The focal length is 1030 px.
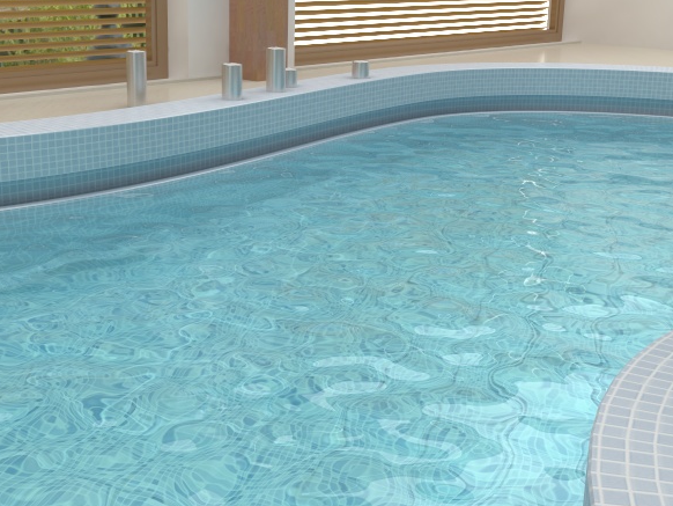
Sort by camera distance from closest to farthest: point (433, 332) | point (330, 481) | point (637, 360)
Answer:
point (637, 360) → point (330, 481) → point (433, 332)

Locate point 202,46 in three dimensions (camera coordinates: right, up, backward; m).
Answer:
(-0.93, 1.44, -7.11)

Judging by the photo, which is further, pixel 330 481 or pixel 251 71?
pixel 251 71

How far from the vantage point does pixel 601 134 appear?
6.89 meters

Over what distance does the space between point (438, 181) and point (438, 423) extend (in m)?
2.88

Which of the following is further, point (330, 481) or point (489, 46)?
point (489, 46)

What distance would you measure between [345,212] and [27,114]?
2031 mm

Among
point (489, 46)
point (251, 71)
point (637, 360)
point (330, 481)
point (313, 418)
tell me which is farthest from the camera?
point (489, 46)

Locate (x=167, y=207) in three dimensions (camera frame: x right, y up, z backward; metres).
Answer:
(-0.78, 0.21, -4.68)

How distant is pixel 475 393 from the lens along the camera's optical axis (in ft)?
9.23

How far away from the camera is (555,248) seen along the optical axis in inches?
166

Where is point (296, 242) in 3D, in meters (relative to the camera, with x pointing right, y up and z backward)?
(-0.16, 0.04, -4.19)

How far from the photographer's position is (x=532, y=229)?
4.49m

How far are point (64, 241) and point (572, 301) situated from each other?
1997 mm

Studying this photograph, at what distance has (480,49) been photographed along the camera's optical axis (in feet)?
32.7

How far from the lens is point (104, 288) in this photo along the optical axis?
355cm

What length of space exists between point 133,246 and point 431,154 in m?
2.50

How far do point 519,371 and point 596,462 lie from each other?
1.24m

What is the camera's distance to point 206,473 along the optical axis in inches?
92.1

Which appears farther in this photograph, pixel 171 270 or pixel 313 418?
pixel 171 270

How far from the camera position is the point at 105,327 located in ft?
10.5

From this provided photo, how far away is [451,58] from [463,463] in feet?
22.9

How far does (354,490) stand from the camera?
2290 millimetres
